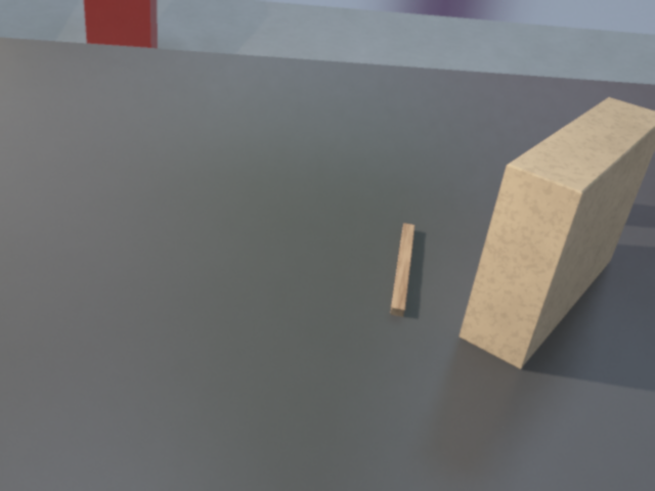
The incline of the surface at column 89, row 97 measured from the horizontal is 0 degrees.
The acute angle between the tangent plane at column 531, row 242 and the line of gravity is 0 degrees.
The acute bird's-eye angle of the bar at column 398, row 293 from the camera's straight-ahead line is 5 degrees.
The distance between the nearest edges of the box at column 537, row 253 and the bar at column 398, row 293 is 3.6 centimetres.
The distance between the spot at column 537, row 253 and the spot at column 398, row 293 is 10.3 centimetres.
